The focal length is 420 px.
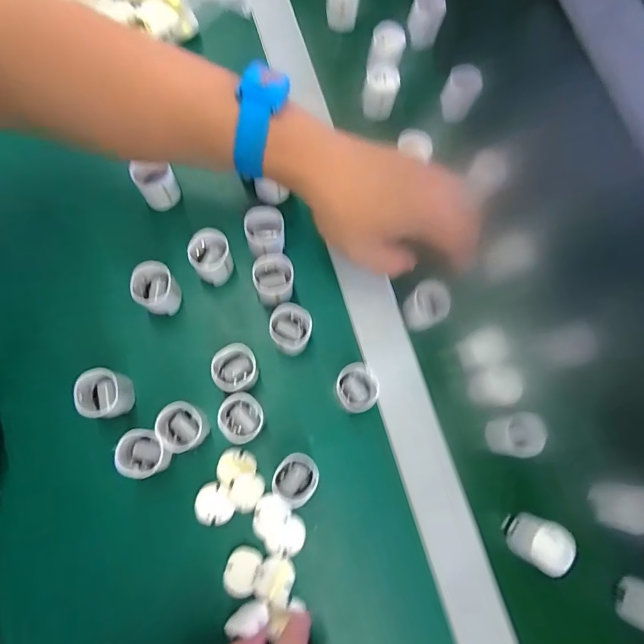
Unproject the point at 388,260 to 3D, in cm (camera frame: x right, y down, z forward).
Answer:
(4.8, -4.4, 30.1)

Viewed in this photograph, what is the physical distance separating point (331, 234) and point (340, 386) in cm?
10.9

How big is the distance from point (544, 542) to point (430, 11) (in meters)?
0.482

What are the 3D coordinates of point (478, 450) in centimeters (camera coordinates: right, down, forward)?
(25.1, 20.7, 66.9)

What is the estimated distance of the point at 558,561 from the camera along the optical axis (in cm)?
29.1

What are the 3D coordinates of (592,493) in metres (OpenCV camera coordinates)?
(0.219, 0.139, 0.337)

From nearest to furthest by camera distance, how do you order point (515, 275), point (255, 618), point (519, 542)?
point (255, 618)
point (519, 542)
point (515, 275)

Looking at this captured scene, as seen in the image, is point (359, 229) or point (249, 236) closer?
point (359, 229)

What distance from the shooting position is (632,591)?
0.311 m

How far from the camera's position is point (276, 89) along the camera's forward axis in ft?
0.852

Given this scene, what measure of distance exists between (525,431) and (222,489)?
231 millimetres

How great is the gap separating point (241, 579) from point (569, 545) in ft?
0.757

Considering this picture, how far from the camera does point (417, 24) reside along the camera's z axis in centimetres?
42.2

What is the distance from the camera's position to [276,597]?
28.6 cm

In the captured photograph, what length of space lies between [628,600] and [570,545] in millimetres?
75

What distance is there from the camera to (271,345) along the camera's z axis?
0.350 meters

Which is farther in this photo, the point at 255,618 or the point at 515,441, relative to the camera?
the point at 515,441

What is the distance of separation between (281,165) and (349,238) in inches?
2.61

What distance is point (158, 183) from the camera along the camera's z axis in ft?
1.071

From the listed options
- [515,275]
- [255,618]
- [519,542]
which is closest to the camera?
[255,618]

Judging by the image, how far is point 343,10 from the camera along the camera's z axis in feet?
1.361

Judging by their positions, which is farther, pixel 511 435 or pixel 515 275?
pixel 515 275

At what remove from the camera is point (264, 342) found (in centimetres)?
34.9
